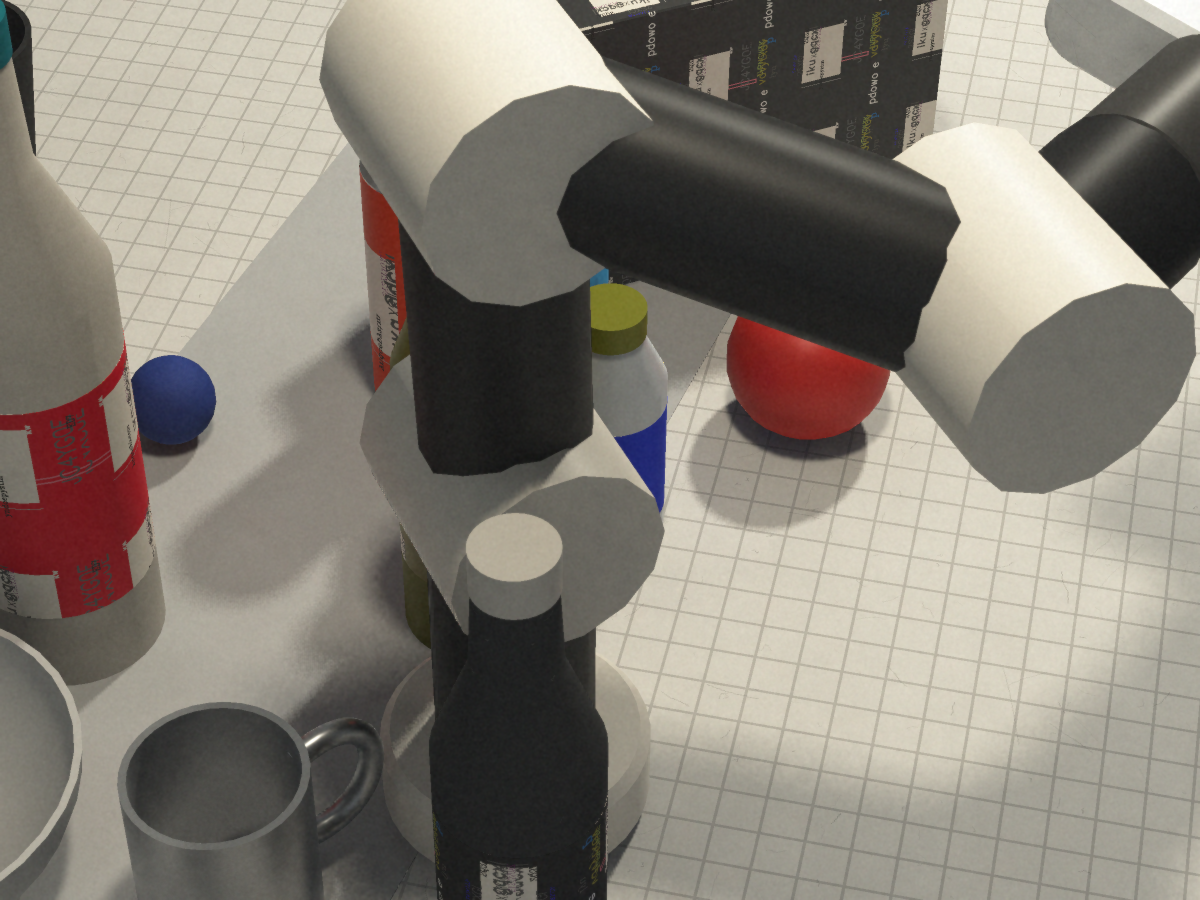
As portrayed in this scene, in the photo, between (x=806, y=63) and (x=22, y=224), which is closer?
(x=22, y=224)

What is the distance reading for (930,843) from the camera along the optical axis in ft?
3.39

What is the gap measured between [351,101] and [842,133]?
48.8 cm

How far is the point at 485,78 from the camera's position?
78.2 centimetres

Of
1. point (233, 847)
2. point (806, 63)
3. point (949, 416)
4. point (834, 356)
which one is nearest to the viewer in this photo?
point (949, 416)

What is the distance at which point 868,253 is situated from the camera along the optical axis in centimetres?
79.8

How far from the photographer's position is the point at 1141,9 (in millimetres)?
904

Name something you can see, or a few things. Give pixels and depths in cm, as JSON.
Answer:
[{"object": "mug", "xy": [233, 796], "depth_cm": 100.6}, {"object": "bottle", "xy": [518, 736], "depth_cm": 85.4}]

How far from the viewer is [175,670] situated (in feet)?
3.59

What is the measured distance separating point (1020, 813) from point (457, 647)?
242 millimetres

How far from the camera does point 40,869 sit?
0.97 metres

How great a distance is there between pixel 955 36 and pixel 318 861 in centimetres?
66.0

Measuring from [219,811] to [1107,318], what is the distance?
1.354ft

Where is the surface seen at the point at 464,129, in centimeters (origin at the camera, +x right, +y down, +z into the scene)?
(-3.9, -9.3, 77.4)

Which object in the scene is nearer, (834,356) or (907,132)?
(834,356)

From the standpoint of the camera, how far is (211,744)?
38.77 inches

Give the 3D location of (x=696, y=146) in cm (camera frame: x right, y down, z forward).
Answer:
(2.9, -9.1, 80.1)

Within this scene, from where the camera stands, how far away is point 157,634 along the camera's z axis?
1.11 m
